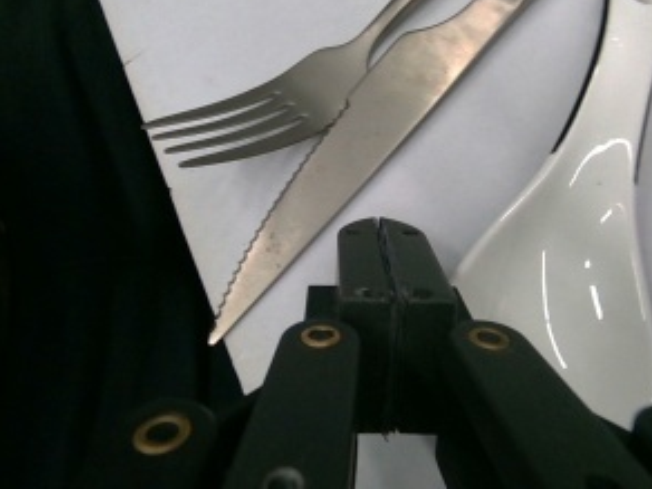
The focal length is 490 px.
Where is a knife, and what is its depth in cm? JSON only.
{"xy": [405, 85], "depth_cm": 13.0}
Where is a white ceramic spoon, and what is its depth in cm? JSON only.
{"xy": [550, 273], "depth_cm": 10.6}
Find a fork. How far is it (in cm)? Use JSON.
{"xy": [286, 110], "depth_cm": 13.2}
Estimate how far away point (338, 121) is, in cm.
12.8
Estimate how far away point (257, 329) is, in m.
0.115
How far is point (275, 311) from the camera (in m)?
0.116
